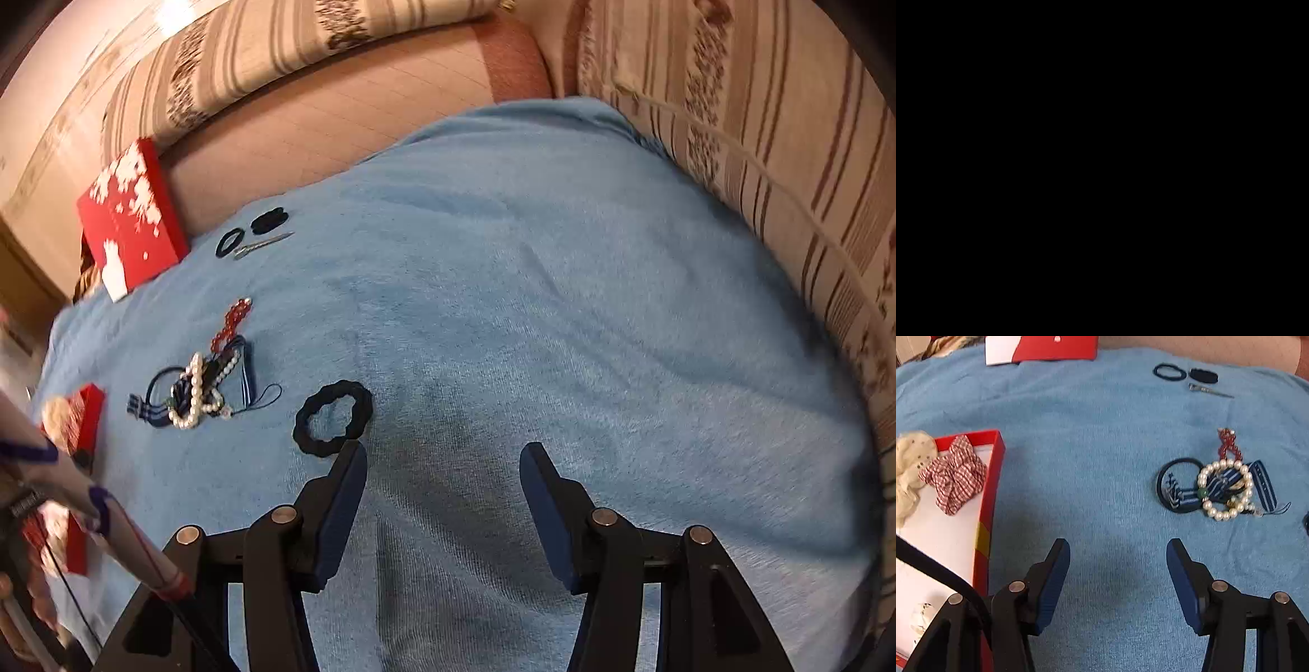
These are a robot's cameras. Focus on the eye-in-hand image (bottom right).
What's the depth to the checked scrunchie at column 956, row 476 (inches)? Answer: 7.2 in
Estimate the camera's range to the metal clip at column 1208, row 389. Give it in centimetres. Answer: 29.4 cm
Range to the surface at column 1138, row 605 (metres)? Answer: 0.164 m
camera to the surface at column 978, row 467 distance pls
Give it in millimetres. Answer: 195 mm
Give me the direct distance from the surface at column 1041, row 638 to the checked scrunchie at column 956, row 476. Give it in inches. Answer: 6.6 in
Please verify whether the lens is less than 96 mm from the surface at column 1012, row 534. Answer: Nope
